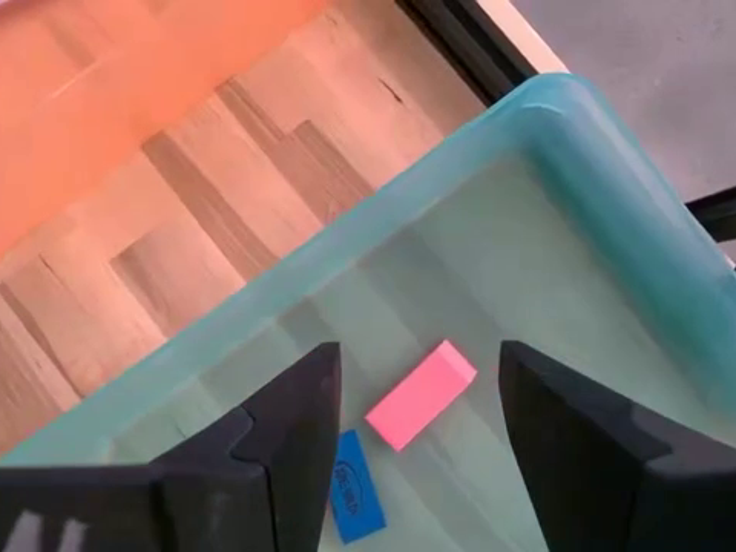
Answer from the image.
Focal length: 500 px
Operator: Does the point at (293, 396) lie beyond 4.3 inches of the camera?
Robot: nope
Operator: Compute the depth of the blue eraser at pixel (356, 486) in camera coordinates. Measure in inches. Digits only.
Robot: 8.2
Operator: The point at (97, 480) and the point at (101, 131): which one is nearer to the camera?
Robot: point at (97, 480)
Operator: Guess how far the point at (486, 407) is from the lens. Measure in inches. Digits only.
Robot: 8.9
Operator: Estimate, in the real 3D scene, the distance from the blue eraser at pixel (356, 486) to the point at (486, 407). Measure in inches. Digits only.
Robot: 2.7
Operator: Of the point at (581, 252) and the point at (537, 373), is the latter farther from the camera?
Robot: nope
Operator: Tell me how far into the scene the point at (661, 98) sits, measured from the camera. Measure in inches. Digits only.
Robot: 45.2
